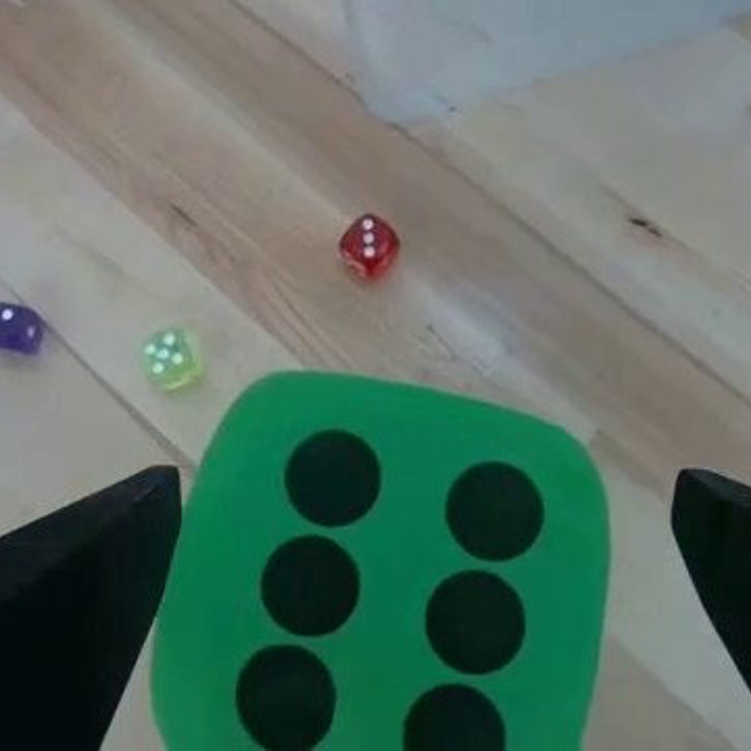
Q: What's the planar correction from the current tool axis to the purple die at x=11, y=326 (meters)? Round it.
A: Lining up the fingers on the purple die at x=11, y=326 means moving them 0.11 m left and 0.00 m up.
Q: remaining fingertip advance to the purple die at x=11, y=326 (meters)? Round it.
A: The approach depth from the fingertips to the purple die at x=11, y=326 is about 0.09 m.
